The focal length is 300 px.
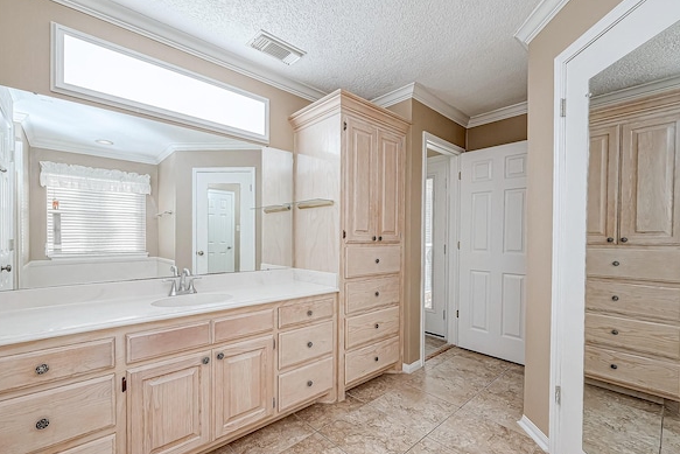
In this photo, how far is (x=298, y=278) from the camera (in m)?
2.59

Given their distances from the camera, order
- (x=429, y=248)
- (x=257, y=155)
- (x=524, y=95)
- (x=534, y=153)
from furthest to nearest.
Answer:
1. (x=429, y=248)
2. (x=524, y=95)
3. (x=257, y=155)
4. (x=534, y=153)

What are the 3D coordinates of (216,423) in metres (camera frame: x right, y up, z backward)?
(-0.68, -1.08, -1.60)

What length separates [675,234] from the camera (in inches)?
46.8

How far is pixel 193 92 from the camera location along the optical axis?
84.2 inches

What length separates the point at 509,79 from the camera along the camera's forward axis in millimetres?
2740

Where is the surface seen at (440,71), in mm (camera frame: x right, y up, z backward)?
(826, 1283, -2591)

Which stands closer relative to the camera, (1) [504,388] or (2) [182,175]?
(2) [182,175]

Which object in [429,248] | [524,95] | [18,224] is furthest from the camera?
[429,248]

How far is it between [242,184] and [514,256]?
268 cm

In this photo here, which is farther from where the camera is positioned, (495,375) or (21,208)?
(495,375)

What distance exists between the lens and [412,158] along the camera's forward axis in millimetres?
2879

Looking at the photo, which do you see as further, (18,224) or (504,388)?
(504,388)

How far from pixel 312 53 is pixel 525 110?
2315mm

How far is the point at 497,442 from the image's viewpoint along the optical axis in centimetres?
184

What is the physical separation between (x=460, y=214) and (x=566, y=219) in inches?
72.4

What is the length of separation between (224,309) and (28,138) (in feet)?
4.55

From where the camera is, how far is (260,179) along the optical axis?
247 centimetres

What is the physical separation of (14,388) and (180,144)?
1551 millimetres

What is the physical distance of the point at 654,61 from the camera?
126cm

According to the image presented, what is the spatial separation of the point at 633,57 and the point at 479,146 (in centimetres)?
228

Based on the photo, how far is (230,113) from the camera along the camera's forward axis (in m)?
2.32

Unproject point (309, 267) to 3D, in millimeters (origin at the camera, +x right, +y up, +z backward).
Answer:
(-258, -345, -2502)
